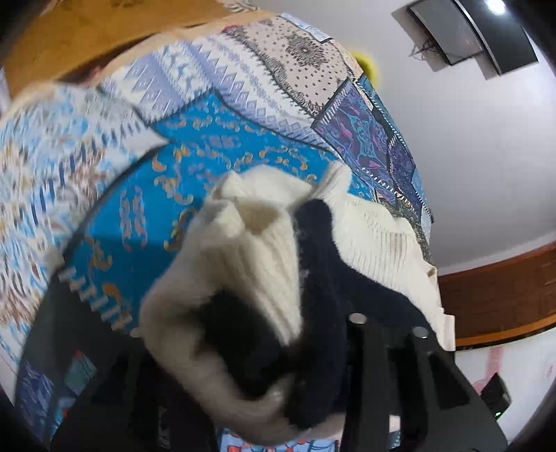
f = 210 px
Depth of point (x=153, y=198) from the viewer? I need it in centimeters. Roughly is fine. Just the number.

12

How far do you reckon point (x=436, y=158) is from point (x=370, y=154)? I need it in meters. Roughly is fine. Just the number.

1.21

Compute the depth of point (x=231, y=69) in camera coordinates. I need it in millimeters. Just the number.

231

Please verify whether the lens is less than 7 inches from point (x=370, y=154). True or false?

False.

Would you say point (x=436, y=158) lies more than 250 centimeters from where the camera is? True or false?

False.

